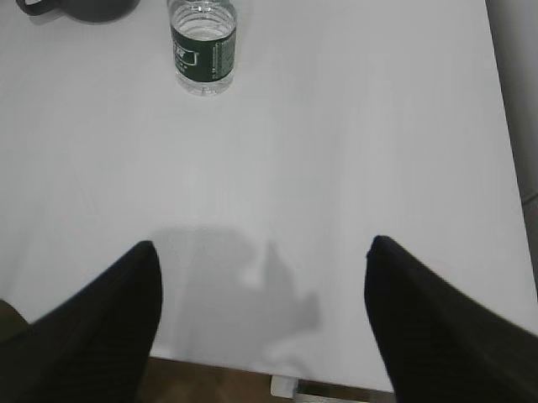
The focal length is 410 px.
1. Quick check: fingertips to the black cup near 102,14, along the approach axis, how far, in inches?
15.0
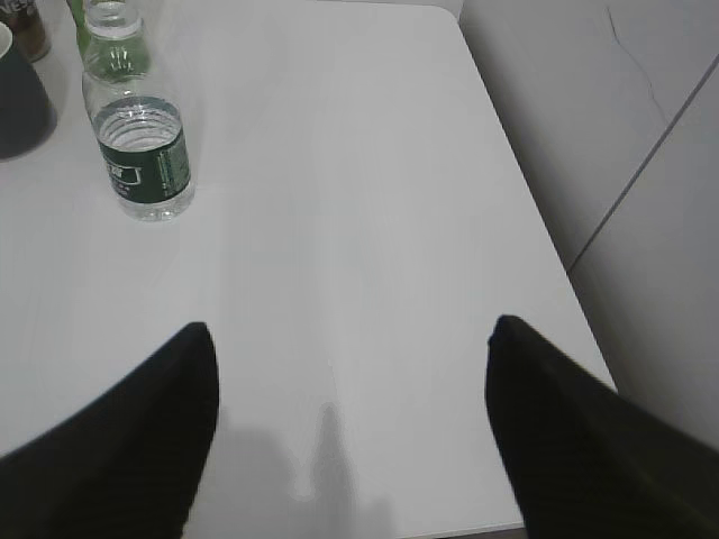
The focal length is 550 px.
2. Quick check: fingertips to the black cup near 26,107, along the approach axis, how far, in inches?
14.3
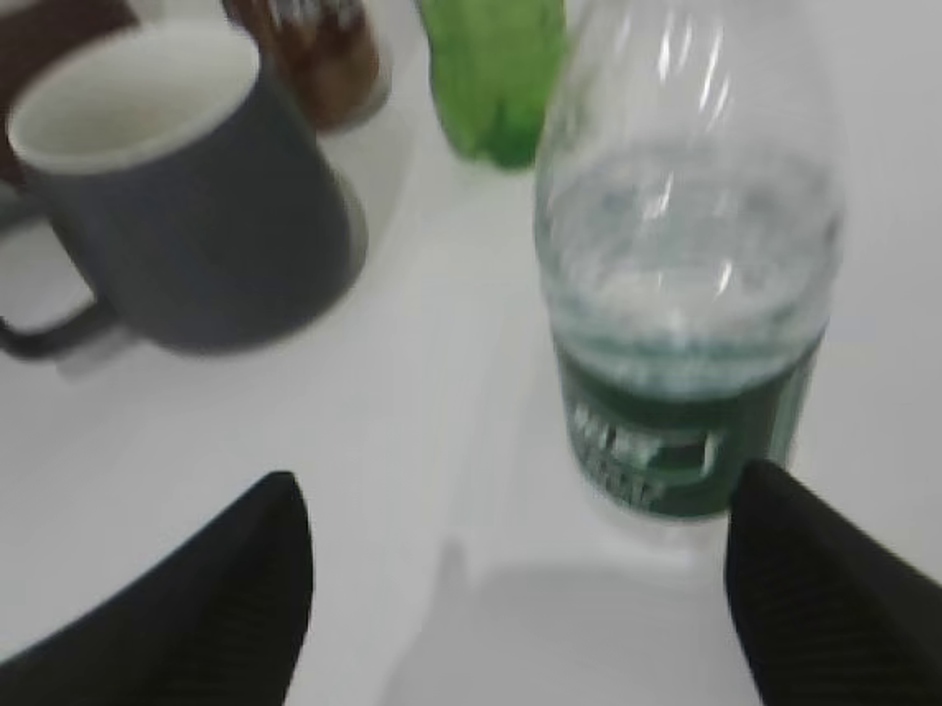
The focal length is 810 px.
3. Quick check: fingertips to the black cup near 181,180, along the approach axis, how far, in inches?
5.4
